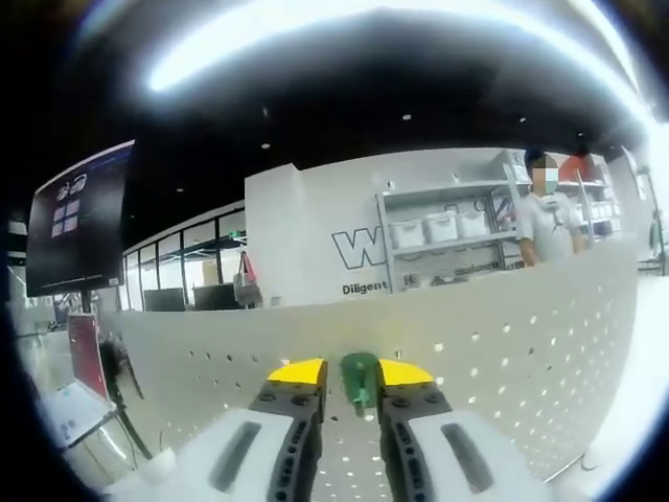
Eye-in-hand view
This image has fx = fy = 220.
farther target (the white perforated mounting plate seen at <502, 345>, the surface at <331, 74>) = surface at <331, 74>
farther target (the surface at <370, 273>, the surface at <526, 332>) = surface at <370, 273>
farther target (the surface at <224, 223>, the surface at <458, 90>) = surface at <224, 223>
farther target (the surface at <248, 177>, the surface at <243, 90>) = surface at <248, 177>
